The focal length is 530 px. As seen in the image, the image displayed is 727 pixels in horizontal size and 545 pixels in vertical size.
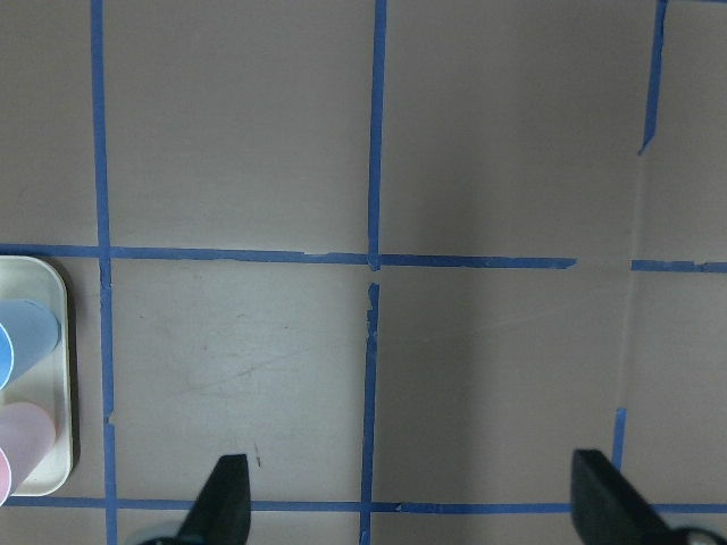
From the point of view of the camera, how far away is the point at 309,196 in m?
0.470

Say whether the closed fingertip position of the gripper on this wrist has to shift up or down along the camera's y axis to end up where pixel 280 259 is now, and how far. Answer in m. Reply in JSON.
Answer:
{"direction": "up", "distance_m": 0.071}

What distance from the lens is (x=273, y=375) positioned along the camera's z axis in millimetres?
490

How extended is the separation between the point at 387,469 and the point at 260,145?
324 mm

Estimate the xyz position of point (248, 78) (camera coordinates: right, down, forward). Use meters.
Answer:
(-0.103, -0.170, 0.456)

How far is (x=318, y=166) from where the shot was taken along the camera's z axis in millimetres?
467

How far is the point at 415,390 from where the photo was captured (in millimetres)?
496

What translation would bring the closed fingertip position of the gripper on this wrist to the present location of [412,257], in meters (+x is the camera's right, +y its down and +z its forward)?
(0.030, -0.073, 0.320)

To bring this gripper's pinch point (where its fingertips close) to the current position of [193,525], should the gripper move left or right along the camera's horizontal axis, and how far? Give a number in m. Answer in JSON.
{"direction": "left", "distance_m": 0.049}

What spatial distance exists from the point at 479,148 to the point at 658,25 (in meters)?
0.188

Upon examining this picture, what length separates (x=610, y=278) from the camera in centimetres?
48.7

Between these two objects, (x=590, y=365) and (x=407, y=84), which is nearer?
(x=407, y=84)

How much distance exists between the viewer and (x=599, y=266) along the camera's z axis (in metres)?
0.485

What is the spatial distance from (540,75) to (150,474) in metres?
0.512

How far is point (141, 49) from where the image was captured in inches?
17.75

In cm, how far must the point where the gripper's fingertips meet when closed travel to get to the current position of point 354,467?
36.6

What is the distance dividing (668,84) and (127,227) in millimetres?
498

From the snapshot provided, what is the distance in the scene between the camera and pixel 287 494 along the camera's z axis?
0.505 metres

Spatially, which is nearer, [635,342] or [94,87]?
[94,87]

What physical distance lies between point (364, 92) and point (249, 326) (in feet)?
0.765

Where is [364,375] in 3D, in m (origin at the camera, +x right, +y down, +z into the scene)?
(-0.002, 0.094, 0.492)

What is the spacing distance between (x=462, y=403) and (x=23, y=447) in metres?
0.378

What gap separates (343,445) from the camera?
50.0 centimetres

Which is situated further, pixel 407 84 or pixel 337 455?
pixel 337 455

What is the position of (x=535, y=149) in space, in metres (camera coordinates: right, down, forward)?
(0.151, -0.112, 0.471)
